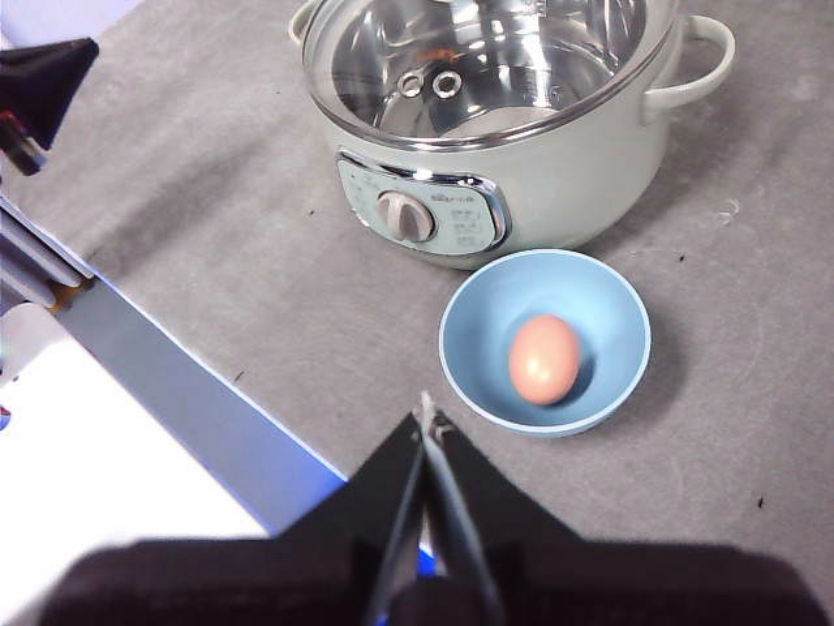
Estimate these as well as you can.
Before the grasp: does the egg located at [546, 359] fit within a 100 mm grip aperture? Reply YES or NO.
=> YES
What distance is the plate located at [477, 373] from the camera at? Tell me briefly.
=> The z-distance from the camera to the plate located at [477, 373] is 374 mm.
What does the plate located at [477, 373] measure across? Tell me briefly.
=> Side to side, the width of the plate located at [477, 373] is about 120 mm.
